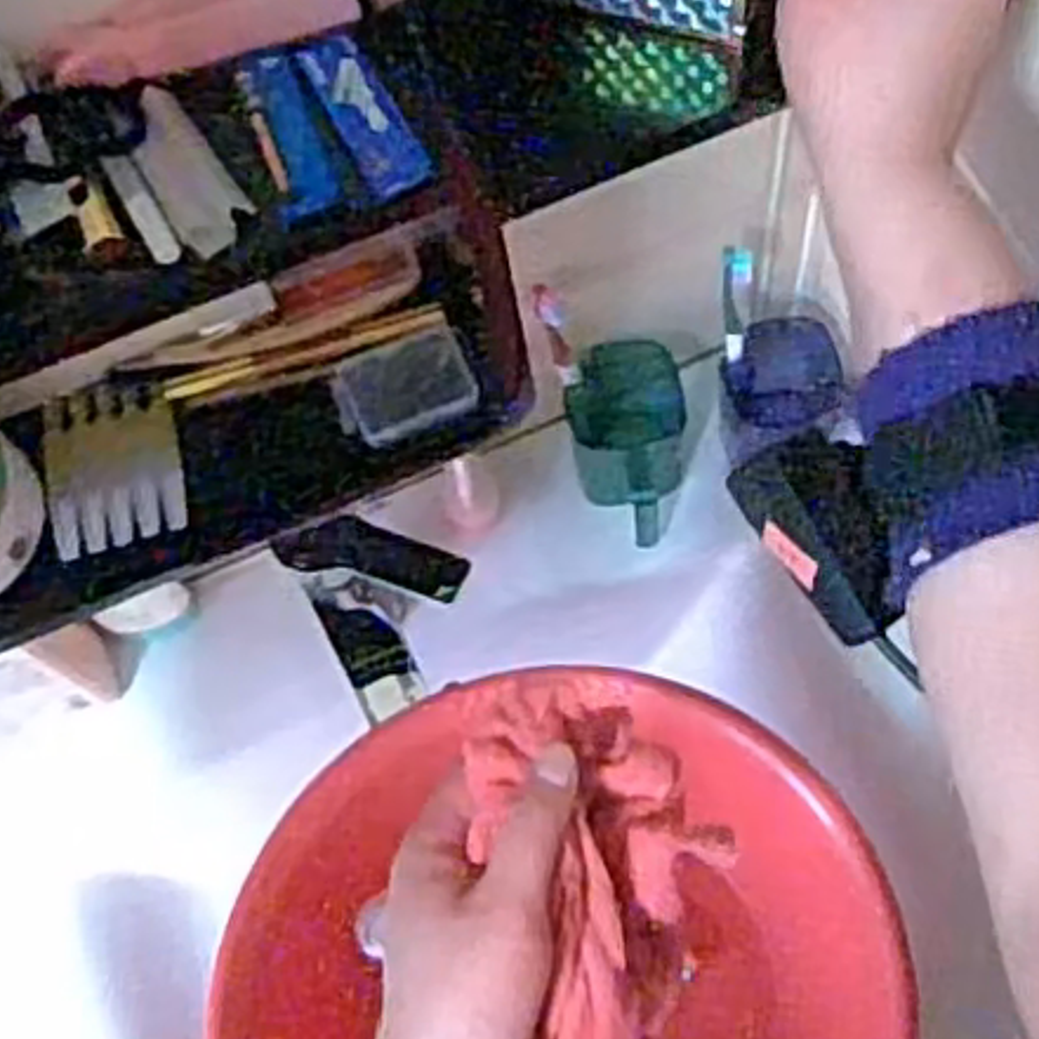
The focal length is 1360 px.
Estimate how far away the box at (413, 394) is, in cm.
63.5
